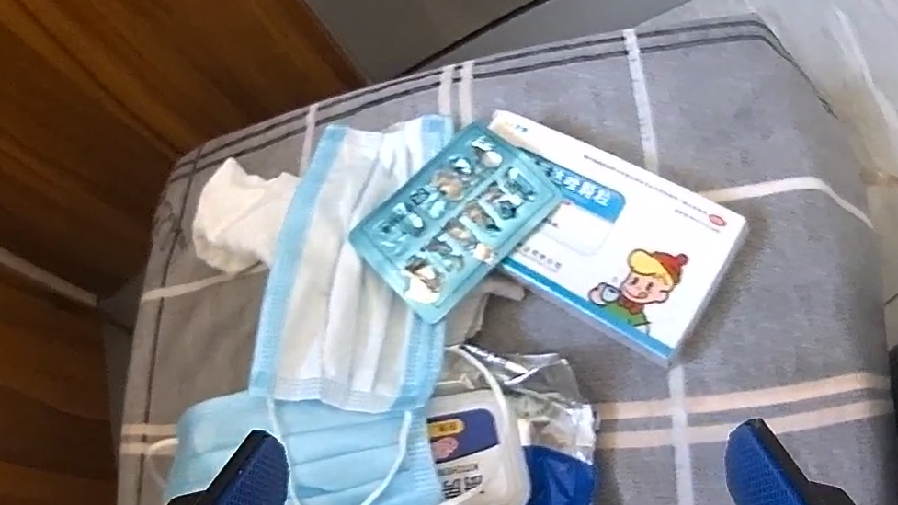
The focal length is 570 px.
smooth card box visible: 1
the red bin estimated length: not in the image
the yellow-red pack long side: yellow-red pack not found
shiny foil blister pack position in the image: (452, 222)
